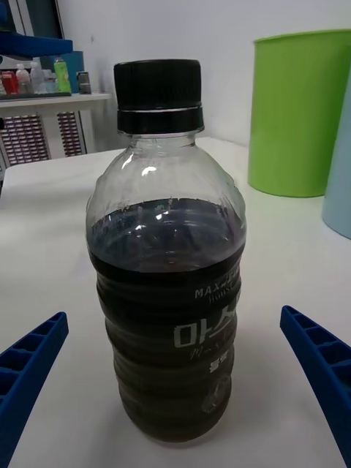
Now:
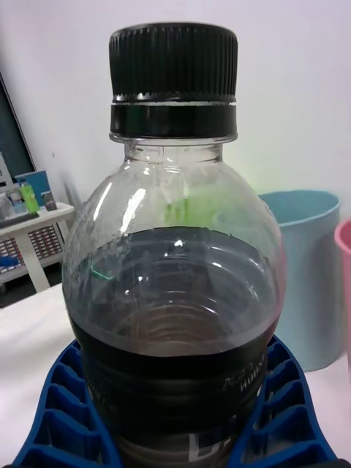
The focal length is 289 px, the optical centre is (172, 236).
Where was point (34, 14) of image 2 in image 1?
out of view
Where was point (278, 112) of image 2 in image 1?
out of view
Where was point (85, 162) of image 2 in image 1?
[131, 44]
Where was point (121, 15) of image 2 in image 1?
out of view
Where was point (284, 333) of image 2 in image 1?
out of view
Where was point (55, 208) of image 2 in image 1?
[90, 92]
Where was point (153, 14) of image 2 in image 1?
out of view
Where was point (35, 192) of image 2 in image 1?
[69, 72]
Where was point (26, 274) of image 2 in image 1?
hidden
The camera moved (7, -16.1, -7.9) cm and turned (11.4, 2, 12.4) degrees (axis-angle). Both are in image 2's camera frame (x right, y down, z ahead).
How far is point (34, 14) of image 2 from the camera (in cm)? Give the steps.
Same point in image 1: out of view, so can't triangulate
Estimated depth ≈ 135.0 cm
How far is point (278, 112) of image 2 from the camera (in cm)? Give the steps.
Same point in image 1: out of view, so can't triangulate
Estimated depth ≈ 48.7 cm
